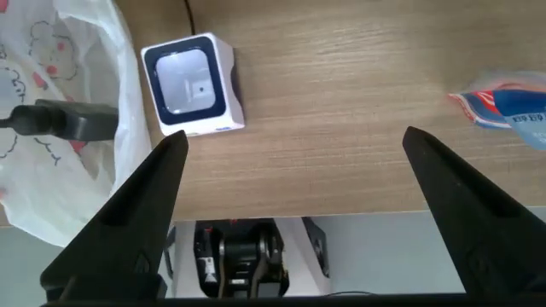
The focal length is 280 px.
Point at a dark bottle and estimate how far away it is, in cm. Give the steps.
Pixel: (72, 121)
Endpoints: (57, 136), (61, 101)
Apparent size = √((61 − 57)² + (136 − 101)²) = 35 px
Actual size ≈ 4.2 cm
Depth = focal length × actual size ÷ apparent size = 280 × 4.2 ÷ 35 = 33.6 cm
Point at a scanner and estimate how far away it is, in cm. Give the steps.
Pixel: (189, 83)
Endpoints: (184, 37), (200, 134)
Apparent size = √((200 − 184)² + (134 − 37)²) = 98 px
Actual size ≈ 10.9 cm
Depth = focal length × actual size ÷ apparent size = 280 × 10.9 ÷ 98 = 31.1 cm
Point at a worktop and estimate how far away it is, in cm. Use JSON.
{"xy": [342, 101], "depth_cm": 34.8}
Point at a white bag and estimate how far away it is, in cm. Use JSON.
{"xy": [51, 196], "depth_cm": 36.0}
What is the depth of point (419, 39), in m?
0.330
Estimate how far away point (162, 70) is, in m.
0.314
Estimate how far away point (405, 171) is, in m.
0.343
